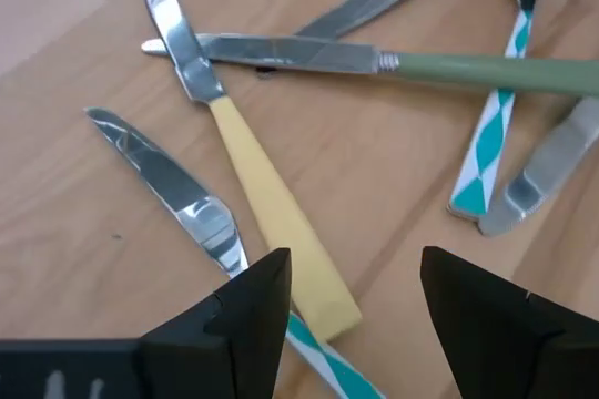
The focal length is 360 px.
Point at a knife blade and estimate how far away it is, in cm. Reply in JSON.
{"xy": [199, 210], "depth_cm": 14.3}
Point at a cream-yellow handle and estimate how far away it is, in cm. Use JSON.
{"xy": [326, 306], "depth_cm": 12.8}
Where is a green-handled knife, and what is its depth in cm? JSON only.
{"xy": [566, 77], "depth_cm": 15.5}
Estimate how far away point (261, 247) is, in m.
0.14
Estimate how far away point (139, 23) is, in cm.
17.6
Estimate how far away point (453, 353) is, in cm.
8.6
